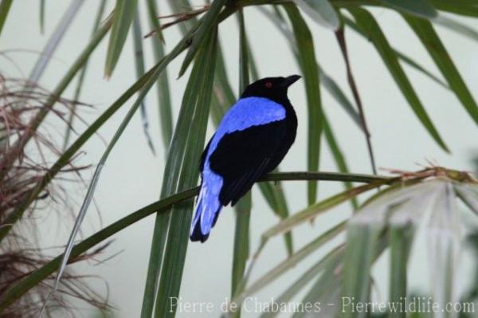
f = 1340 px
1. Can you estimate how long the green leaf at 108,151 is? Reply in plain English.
Approximately 1.2 feet.
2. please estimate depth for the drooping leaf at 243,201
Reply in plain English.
It's 5.6 feet away.
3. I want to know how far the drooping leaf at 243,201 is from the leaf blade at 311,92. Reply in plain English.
About 0.6 feet, straight-line.
